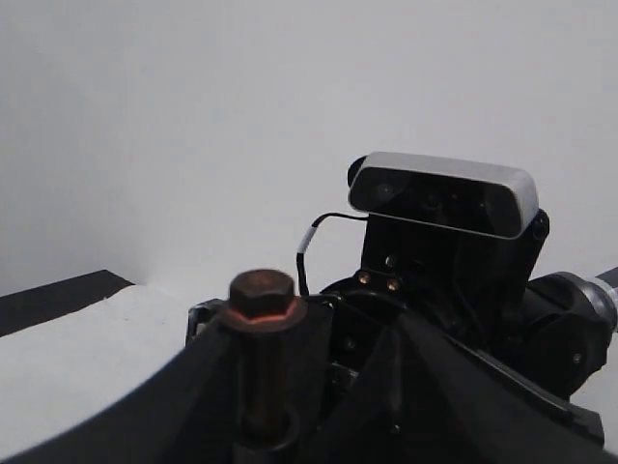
Need the closer of the held bolt at (262, 303) and the point at (573, 195) to the camera. Answer in JSON.
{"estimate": "held bolt at (262, 303)"}
Report the depth value at the point at (10, 306). Report lengths in metres. Answer in JSON.
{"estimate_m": 0.616}
Find the depth of the point at (457, 292). Report lengths in metres. Answer in JSON.
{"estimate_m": 0.214}
How far does the camera sit from the point at (552, 43) in metres? Answer in JSON.
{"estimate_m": 0.589}
At what distance from the camera does the point at (84, 134) appear in metres? Answer in JSON.
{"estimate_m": 0.804}
For this image, is the camera closer to the point at (284, 14) or not, when compared with the point at (52, 247)? Answer in JSON.
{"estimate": true}
